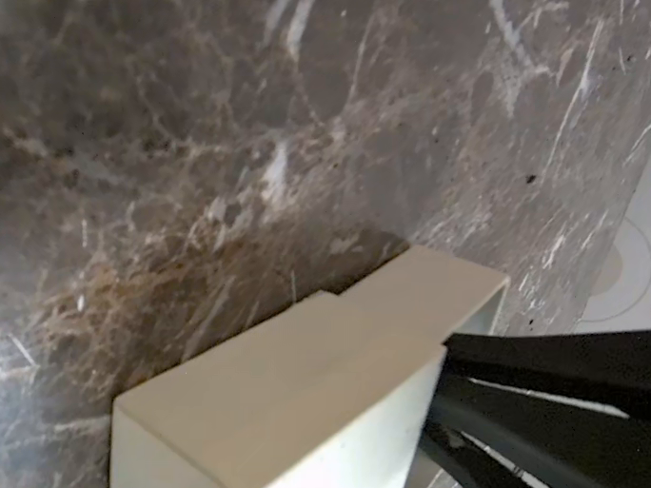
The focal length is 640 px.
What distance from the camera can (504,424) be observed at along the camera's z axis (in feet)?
0.54

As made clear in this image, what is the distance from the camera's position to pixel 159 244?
0.400 feet

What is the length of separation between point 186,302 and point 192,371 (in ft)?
0.05

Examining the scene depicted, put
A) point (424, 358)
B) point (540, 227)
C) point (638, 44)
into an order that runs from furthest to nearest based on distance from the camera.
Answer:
point (638, 44) → point (540, 227) → point (424, 358)

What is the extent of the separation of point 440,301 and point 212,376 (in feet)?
0.27

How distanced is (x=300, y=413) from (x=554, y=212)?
0.29 meters

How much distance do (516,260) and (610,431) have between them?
8.65 inches

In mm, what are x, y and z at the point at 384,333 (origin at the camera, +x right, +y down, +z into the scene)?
(13, 22, 174)

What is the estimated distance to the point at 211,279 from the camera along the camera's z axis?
141mm

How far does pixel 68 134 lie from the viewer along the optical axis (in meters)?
0.10

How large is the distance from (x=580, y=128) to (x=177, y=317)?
29.5cm

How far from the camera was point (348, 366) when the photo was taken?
6.16 inches

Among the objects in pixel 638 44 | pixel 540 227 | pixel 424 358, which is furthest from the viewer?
pixel 638 44

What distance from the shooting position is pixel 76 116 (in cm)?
9.5

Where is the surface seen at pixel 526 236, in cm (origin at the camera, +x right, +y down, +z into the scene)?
(9.5, -0.1, 37.0)

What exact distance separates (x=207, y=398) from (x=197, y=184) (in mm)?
42

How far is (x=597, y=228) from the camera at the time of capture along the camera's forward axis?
21.19 inches

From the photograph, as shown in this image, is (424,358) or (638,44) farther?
(638,44)

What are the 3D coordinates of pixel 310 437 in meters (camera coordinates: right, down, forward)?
(-0.004, 0.037, 0.130)

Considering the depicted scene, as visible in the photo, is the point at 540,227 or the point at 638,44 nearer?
the point at 540,227

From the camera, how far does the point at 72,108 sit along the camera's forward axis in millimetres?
94

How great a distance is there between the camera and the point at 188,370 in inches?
5.44
